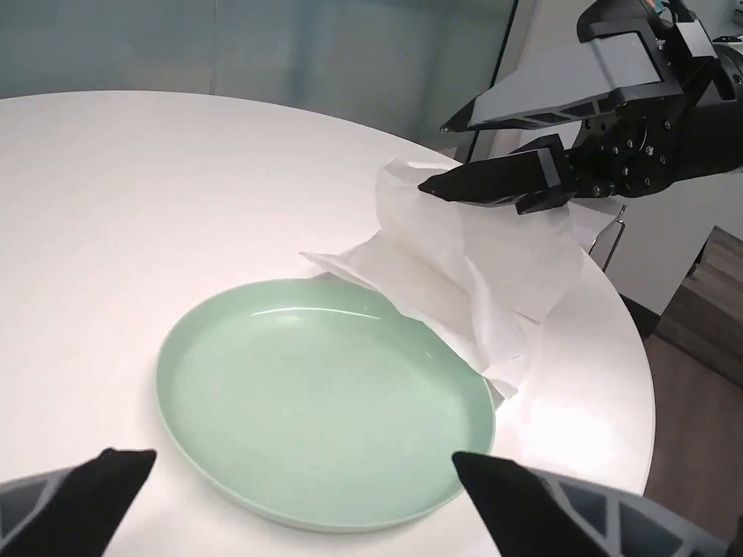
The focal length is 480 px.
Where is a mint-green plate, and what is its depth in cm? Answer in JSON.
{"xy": [320, 406], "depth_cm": 26.8}
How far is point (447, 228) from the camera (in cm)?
26.4
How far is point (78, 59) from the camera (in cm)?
81.1
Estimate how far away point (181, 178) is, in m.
0.505
